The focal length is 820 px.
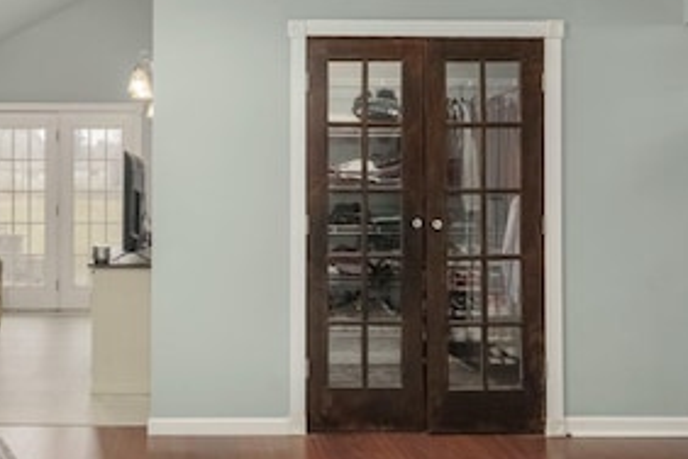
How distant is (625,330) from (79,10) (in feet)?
18.8

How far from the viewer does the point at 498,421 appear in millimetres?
4318

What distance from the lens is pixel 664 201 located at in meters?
4.44

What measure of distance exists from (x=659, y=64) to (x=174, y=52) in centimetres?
244

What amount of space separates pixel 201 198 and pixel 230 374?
0.87 m

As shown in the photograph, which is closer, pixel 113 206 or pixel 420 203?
pixel 420 203

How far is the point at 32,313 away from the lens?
7.88m

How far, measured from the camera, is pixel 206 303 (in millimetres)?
3989

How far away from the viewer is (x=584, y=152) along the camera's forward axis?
172 inches

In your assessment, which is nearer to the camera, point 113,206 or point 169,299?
point 169,299

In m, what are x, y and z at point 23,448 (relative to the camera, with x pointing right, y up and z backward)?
(-1.48, -1.01, -3.63)

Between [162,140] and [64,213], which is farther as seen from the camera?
[64,213]

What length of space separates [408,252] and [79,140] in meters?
4.89

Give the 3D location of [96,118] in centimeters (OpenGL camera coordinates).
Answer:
(-250, 112, -794)

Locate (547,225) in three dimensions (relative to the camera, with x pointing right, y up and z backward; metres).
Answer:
(0.98, 0.03, -4.33)

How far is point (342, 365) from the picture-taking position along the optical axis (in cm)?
418

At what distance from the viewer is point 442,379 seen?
14.0 feet

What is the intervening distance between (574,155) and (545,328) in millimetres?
877

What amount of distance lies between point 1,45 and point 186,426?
5.18 m

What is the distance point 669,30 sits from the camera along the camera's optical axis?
443cm

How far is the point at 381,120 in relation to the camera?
4.17 metres
